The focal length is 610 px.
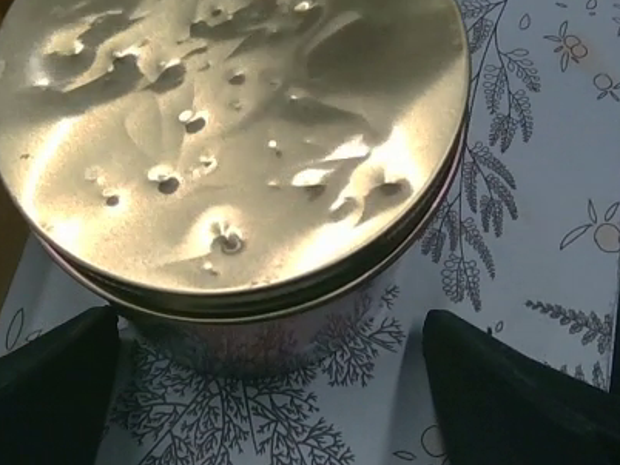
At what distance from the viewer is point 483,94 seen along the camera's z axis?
18.5cm

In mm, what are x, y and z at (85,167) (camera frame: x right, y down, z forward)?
(-35, -10, 92)

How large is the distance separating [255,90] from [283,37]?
1.1 centimetres

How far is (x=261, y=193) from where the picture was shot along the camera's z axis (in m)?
0.090

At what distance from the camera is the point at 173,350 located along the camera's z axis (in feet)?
0.410

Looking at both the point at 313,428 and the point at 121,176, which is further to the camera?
the point at 313,428

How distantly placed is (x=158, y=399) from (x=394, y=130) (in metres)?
0.092

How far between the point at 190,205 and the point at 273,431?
7.6 centimetres

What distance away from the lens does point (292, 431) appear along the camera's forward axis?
14.4 centimetres

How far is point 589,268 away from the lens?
163 mm

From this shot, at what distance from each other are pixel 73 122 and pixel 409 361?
0.098 meters

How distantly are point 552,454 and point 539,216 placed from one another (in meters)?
0.097

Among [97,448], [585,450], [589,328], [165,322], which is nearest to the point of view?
[585,450]

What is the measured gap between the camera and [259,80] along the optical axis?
0.098 meters

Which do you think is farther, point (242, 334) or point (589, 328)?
point (589, 328)

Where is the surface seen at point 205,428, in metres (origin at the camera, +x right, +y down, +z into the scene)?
(-0.025, 0.048, 0.144)

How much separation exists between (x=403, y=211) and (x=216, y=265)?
2.8 centimetres

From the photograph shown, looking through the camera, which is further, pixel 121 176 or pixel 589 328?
pixel 589 328

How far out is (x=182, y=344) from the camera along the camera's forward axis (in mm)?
113

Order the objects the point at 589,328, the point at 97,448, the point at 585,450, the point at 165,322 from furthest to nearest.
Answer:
the point at 589,328, the point at 97,448, the point at 165,322, the point at 585,450

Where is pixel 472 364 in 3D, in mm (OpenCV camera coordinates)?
(31, 25, 116)

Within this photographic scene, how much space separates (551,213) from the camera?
0.169m

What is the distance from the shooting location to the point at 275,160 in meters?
0.093
